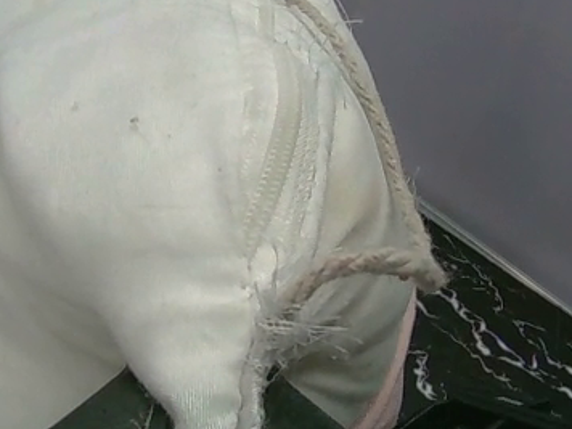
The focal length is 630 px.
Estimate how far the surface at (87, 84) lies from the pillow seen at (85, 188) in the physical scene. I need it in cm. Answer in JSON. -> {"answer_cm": 2.6}
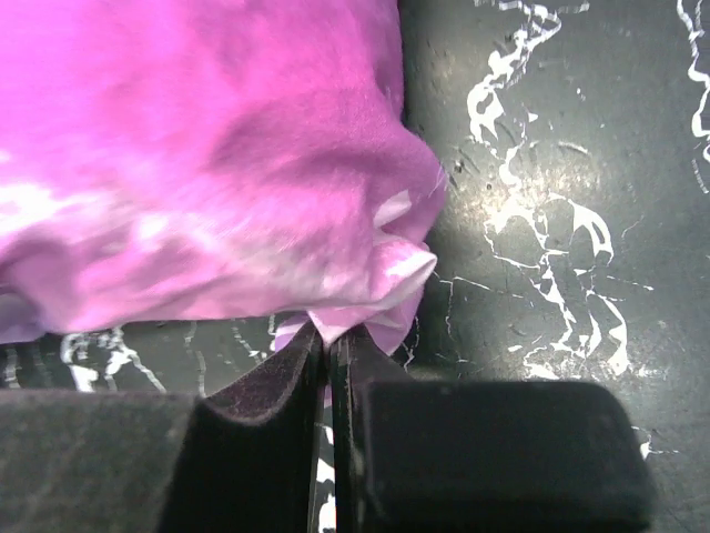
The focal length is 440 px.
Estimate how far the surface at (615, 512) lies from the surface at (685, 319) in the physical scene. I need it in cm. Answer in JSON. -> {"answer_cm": 20.1}
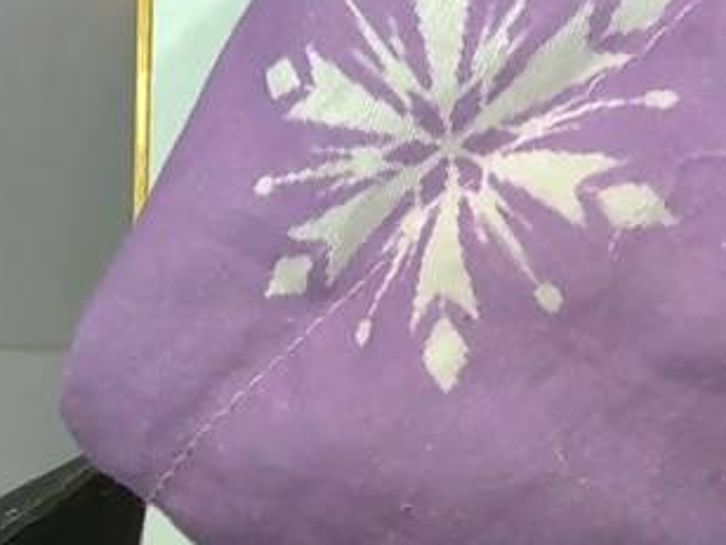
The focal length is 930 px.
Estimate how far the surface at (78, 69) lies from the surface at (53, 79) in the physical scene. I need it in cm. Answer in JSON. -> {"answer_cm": 1.1}
